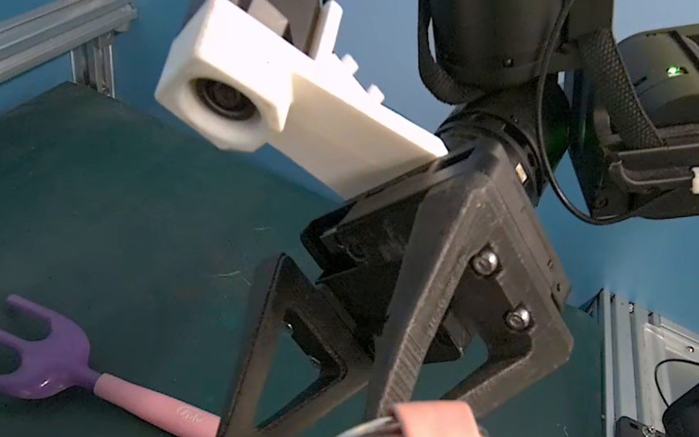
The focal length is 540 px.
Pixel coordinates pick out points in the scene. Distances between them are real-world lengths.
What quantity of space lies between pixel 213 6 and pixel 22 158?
20.37 inches

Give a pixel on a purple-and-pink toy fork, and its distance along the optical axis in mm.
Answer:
[54, 372], 416 mm

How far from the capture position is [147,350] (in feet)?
1.52

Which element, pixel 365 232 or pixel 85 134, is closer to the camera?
pixel 365 232

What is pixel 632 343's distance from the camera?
612 millimetres

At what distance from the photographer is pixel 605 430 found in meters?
0.51

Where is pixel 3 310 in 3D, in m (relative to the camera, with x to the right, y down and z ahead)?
(-0.270, 0.073, 0.464)

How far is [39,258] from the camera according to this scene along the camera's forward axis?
0.51 m

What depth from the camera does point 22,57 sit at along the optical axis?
0.59 metres

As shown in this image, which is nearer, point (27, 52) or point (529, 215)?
point (529, 215)

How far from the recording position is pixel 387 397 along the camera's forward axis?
0.14m

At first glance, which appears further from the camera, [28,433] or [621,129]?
[28,433]

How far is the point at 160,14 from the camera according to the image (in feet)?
2.34

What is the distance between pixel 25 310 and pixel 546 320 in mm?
426

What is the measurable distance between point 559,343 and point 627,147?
8.9 centimetres

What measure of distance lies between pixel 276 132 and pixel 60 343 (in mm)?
333

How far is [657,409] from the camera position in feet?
1.77

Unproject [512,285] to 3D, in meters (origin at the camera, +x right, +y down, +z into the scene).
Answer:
(0.053, 0.021, 0.169)
